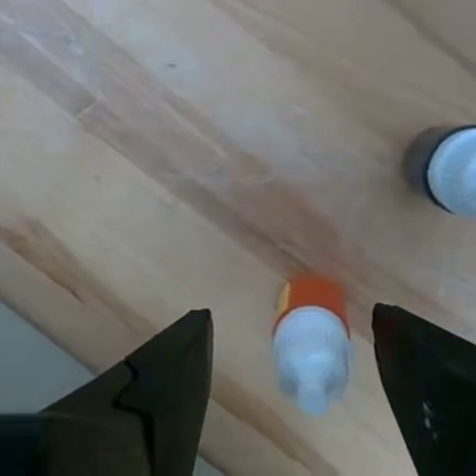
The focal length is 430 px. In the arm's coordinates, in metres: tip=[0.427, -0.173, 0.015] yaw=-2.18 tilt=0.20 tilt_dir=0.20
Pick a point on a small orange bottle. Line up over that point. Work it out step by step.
Small orange bottle: pixel (310, 329)
Going straight down, the gripper lands at: (290, 316)
Offset right in the picture ~ 0.005 m
Offset up in the picture ~ 0.006 m, after correcting for the viewing angle (in raw pixels, the point is below the landing spot)
Picture right, in the arm's axes = (cos(yaw), sin(yaw)) = (cos(-2.18), sin(-2.18)) = (-0.572, -0.820)
Picture up, in the arm's axes = (-sin(yaw), cos(yaw)) = (0.820, -0.572)
Move = offset right * picture right + offset up * picture up = 0.005 * (-0.572, -0.820) + 0.006 * (0.820, -0.572) = (0.002, -0.008) m
Target = tip + move = (0.427, -0.173) + (0.002, -0.008) = (0.429, -0.181) m
Length of the move = sqrt(0.002**2 + (-0.008)**2) = 0.008 m
Already lined up (within 0.02 m)? 0.008 < 0.02, so yes
